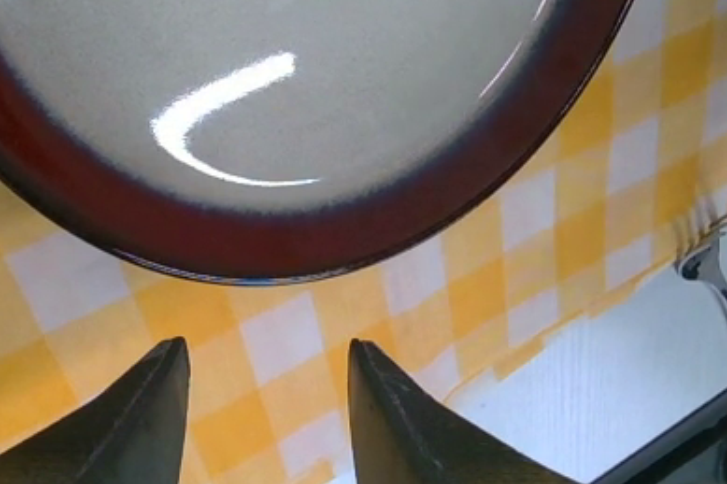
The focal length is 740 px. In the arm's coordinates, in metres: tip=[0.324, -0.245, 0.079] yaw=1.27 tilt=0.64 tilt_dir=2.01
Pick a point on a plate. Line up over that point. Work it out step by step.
Plate: at (255, 45)
Spot straight below the gripper: (193, 279)
Offset right in the picture ≈ 0.024 m
Offset up in the picture ≈ 0.051 m
Picture right, in the arm's axes = (cos(yaw), sin(yaw)) = (cos(1.27), sin(1.27)) = (0.296, 0.955)
Picture up, in the arm's axes = (-sin(yaw), cos(yaw)) = (-0.955, 0.296)
Move = offset right × picture right + offset up × picture up = 0.024 × (0.296, 0.955) + 0.051 × (-0.955, 0.296) = (-0.042, 0.038) m
Goal = tip + move = (0.324, -0.245) + (-0.042, 0.038) = (0.282, -0.207) m
Length of the move = √((-0.042)² + 0.038²) = 0.057 m
Lined up before the move (within 0.02 m)? 0.057 ≥ 0.02, so no
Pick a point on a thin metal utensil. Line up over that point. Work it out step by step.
Thin metal utensil: at (699, 232)
Spot straight below the gripper: (193, 279)
Offset right in the picture ≈ 0.238 m
Offset up in the picture ≈ -0.045 m, after correcting for the viewing angle (in raw pixels, the point is above the landing spot)
Picture right, in the arm's axes = (cos(yaw), sin(yaw)) = (cos(1.27), sin(1.27)) = (0.296, 0.955)
Picture up, in the arm's axes = (-sin(yaw), cos(yaw)) = (-0.955, 0.296)
Move = offset right × picture right + offset up × picture up = 0.238 × (0.296, 0.955) + (-0.045) × (-0.955, 0.296) = (0.113, 0.214) m
Goal = tip + move = (0.324, -0.245) + (0.113, 0.214) = (0.437, -0.031) m
Length of the move = √(0.113² + 0.214²) = 0.242 m
Lined up before the move (within 0.02 m)? 0.242 ≥ 0.02, so no
